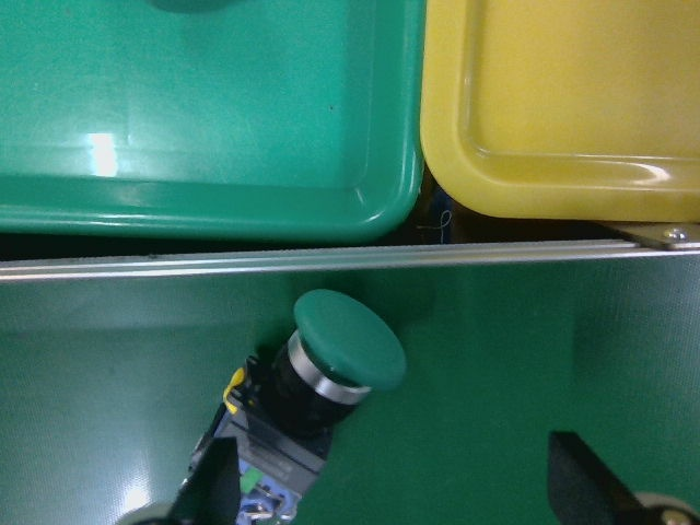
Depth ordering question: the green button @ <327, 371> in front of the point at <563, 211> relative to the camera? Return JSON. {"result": true}
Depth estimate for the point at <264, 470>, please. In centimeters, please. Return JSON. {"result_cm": 16.3}
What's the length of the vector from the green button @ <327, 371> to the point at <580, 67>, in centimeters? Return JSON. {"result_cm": 16.9}
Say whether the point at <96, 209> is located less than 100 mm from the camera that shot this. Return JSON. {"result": false}
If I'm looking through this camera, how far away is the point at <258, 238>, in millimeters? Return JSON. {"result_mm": 211}
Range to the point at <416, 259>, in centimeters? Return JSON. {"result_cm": 17.0}
